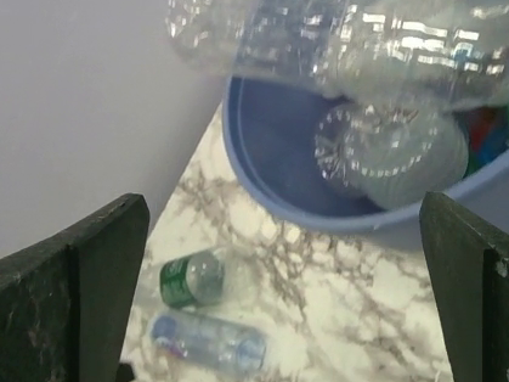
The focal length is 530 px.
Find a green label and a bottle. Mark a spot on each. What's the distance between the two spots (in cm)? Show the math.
Green label: at (177, 297), depth ≈ 64.7 cm
Bottle: at (209, 342), depth ≈ 61.8 cm
Gap in the image plane ≈ 6.2 cm
Depth gap = 64.7 - 61.8 = 2.9 cm
Distance = √(gap in the image plane² + depth gap²) = √(6.2² + 2.9²) = 6.8 cm
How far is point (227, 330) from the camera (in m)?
0.616
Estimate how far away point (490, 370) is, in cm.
9.6
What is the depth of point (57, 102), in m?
0.761
